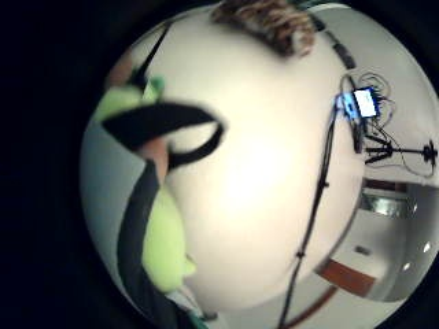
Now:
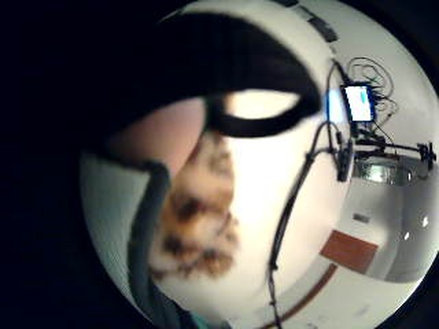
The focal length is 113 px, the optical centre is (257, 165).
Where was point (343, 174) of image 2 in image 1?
[358, 143]
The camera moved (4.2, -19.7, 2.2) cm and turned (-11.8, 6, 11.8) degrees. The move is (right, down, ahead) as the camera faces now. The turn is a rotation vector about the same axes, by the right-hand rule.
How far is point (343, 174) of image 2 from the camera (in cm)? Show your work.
Match in image 1: (358, 143)
Lens distortion: too large to triangulate
Estimated depth ≈ 22.1 cm
